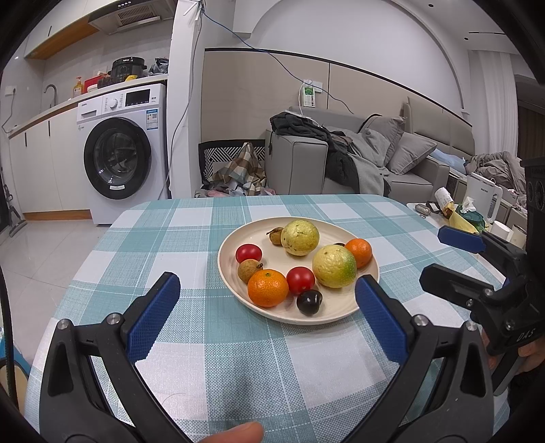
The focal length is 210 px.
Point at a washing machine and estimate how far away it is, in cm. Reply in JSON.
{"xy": [122, 126], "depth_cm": 84.8}
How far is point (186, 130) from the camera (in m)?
1.006
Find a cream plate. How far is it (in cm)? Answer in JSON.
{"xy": [339, 303], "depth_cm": 20.2}
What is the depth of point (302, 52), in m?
1.308
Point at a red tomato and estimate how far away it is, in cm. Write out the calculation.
Pixel: (247, 251)
Endpoints: (235, 254), (261, 251)
Apparent span = √((261 − 235)² + (254 − 251)²) = 26 px
Actual span ≈ 3.1 cm
Depth = focal length × actual span / apparent span = 210 × 3.1 / 26 = 25.0 cm
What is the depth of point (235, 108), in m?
1.446
